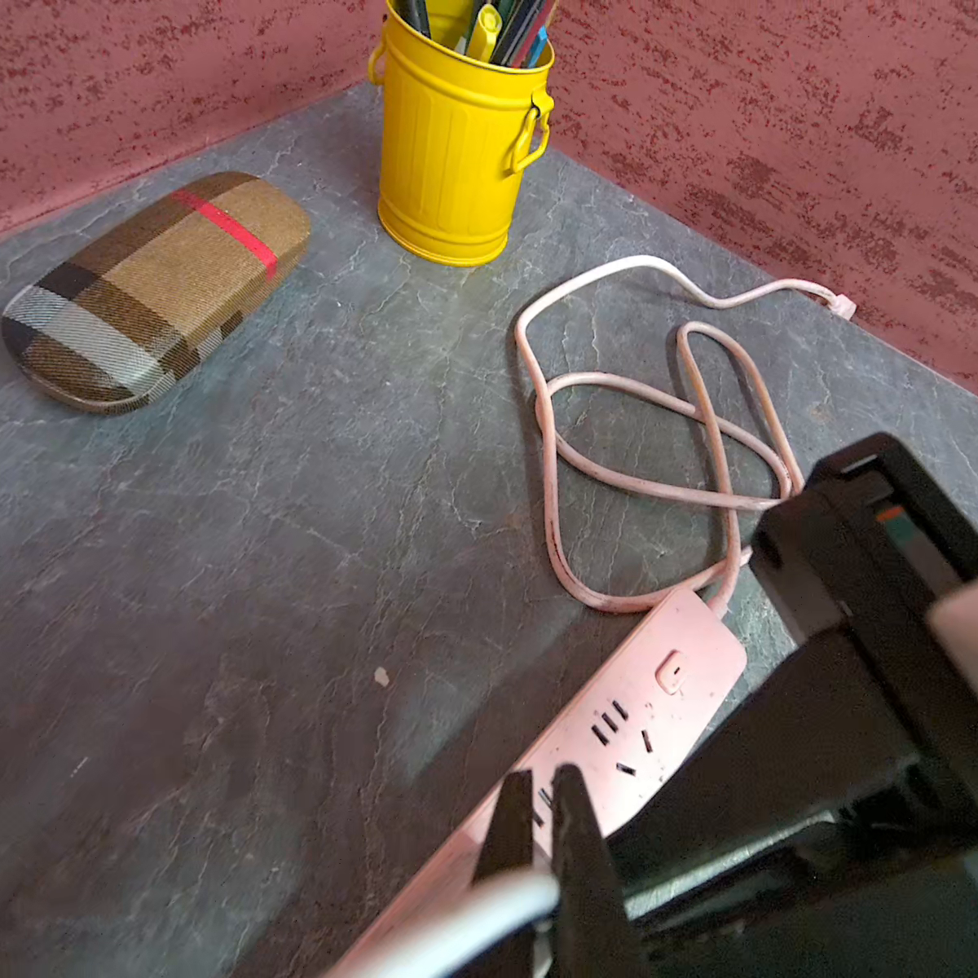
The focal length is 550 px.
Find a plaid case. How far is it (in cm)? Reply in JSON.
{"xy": [125, 317], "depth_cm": 23.9}
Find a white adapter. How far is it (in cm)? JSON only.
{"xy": [641, 711], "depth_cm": 21.7}
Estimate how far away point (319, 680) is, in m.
0.22
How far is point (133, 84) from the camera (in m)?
0.33
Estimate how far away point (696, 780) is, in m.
0.09
